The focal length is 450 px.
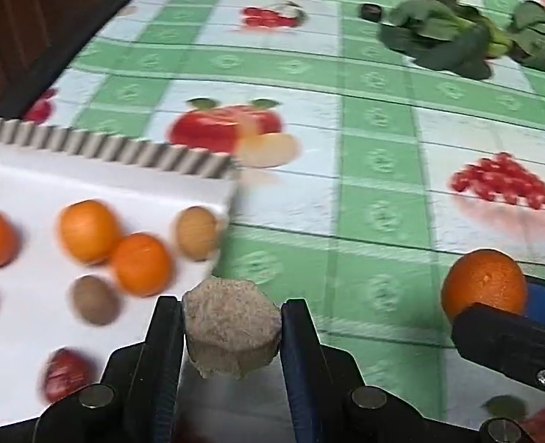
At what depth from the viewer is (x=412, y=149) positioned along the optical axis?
0.307 metres

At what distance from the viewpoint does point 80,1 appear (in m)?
1.239

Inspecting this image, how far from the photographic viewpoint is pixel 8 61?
1.275 m

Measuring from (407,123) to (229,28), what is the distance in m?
0.208

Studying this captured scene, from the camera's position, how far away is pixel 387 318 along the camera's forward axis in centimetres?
22.1

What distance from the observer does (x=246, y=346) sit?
0.111 meters

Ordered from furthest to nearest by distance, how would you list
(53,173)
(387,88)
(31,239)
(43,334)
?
(387,88) → (53,173) → (31,239) → (43,334)

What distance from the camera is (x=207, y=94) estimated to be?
0.340 metres

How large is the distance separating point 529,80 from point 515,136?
4.59 inches

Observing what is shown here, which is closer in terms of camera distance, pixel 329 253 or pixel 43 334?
pixel 43 334

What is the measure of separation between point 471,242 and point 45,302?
0.240m

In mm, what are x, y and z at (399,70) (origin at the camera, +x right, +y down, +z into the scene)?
(115, -133, 377)

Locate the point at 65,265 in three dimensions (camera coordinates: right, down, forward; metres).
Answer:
(-0.108, 0.024, 0.221)

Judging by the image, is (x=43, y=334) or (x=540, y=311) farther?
(x=43, y=334)

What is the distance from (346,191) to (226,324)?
179mm

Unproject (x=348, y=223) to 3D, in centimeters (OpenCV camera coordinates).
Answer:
(4.4, 0.1, 26.1)

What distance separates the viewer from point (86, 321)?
194 mm

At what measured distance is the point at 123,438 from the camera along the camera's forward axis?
0.072 meters

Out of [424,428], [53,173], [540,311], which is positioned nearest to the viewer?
[424,428]

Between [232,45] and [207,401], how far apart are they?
317 millimetres

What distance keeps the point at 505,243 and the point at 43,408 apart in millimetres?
267

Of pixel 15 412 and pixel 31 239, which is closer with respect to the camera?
pixel 15 412

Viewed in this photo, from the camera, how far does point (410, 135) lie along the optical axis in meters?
0.317
